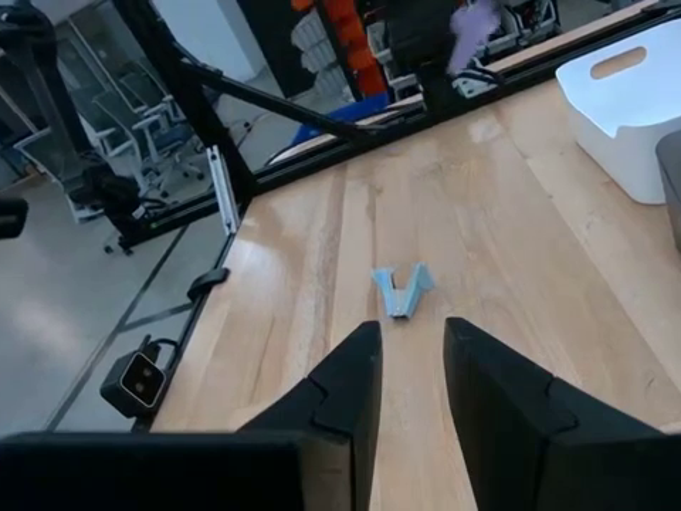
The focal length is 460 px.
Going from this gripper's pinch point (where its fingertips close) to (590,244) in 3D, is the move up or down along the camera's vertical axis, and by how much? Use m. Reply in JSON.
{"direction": "up", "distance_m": 0.028}

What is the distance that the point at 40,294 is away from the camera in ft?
11.688

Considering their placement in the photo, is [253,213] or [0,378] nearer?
[253,213]

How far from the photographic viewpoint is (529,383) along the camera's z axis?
6.9 centimetres

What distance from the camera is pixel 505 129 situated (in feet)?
1.967

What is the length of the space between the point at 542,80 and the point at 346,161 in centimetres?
32.2

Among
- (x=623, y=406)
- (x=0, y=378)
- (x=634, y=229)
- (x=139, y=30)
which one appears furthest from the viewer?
(x=0, y=378)

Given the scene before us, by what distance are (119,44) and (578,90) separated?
469.0 centimetres

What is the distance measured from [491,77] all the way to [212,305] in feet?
1.738

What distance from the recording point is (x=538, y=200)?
0.449m

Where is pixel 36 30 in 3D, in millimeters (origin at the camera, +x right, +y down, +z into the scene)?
(-446, -330, 691)

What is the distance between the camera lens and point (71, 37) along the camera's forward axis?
13.548 feet

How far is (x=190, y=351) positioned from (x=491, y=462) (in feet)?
1.584

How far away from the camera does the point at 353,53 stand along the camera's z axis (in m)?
2.675

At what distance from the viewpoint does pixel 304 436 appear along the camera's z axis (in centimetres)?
3.6

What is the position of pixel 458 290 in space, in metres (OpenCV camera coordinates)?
(0.105, 0.031, 0.399)

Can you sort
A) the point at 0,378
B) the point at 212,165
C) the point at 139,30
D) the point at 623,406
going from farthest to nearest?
the point at 0,378 > the point at 212,165 > the point at 139,30 > the point at 623,406

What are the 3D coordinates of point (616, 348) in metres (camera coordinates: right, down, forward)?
(0.182, 0.061, 0.289)

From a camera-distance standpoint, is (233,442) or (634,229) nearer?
(233,442)

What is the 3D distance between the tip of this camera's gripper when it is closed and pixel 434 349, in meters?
0.264

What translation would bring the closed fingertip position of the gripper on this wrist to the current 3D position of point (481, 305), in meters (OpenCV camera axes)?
(0.101, 0.023, 0.265)

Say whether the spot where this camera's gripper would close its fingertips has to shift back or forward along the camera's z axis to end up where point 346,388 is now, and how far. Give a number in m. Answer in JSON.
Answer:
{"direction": "back", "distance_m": 0.039}

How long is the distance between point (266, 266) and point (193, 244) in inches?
103.77

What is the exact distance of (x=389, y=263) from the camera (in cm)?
47.9

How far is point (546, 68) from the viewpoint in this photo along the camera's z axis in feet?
2.152

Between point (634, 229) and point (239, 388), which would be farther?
point (239, 388)

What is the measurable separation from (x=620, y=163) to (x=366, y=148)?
42.2cm
